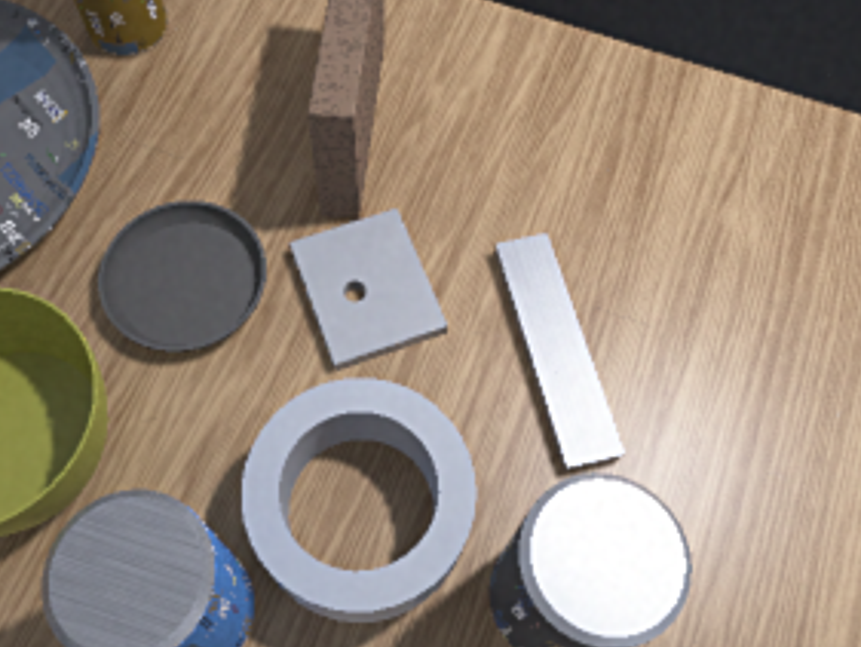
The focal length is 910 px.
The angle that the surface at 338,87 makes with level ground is 1 deg.
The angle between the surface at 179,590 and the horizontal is 1 deg.
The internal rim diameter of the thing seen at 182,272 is 9.0 centimetres.
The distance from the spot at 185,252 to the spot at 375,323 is 12.2 centimetres.
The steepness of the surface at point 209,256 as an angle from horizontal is 0 deg.
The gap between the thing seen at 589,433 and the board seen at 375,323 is 4.0 centimetres.
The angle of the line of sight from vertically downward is 24 deg.
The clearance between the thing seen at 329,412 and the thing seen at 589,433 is 5.3 centimetres.
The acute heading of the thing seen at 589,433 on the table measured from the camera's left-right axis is 76 deg.
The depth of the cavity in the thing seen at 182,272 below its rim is 1.2 centimetres.
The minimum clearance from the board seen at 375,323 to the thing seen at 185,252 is 1.6 centimetres.
